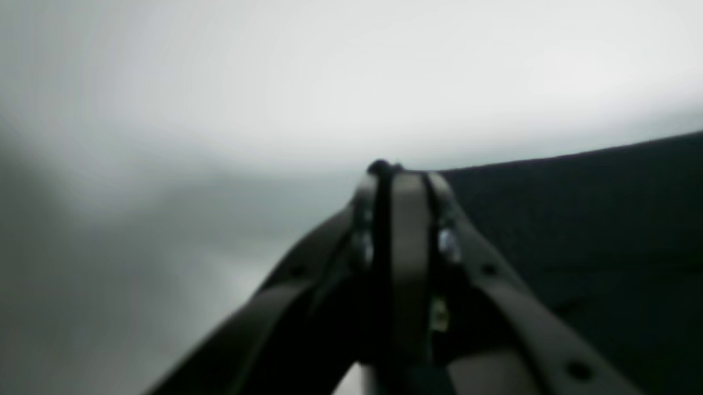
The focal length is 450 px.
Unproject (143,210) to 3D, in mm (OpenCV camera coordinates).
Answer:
(-124, 8, 283)

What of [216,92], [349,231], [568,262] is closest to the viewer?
[349,231]

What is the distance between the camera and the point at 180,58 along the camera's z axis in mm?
285

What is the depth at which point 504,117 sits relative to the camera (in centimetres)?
21.3

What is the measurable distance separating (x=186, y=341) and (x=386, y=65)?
0.631 feet

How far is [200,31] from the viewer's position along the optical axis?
0.281 meters

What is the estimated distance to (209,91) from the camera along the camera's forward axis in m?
0.274

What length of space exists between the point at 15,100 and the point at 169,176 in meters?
0.141

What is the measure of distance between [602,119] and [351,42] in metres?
0.135

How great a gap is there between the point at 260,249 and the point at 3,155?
0.677 ft

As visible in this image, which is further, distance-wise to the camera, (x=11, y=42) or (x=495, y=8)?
(x=11, y=42)

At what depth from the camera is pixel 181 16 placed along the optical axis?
288 millimetres

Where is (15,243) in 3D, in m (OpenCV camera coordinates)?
(-0.221, 0.031, 0.315)

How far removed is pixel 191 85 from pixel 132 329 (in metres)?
0.151

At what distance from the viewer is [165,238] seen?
0.275 m

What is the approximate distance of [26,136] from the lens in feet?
1.050

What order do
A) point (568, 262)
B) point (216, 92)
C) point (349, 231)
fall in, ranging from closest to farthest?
point (349, 231), point (568, 262), point (216, 92)

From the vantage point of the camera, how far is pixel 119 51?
0.302m

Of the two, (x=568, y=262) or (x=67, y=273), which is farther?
(x=67, y=273)

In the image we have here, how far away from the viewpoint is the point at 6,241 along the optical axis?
1.043 feet

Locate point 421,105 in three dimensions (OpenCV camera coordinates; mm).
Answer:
(37, -47, 229)

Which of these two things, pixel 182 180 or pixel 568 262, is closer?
pixel 568 262

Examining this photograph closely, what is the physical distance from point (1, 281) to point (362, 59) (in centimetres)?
28.1
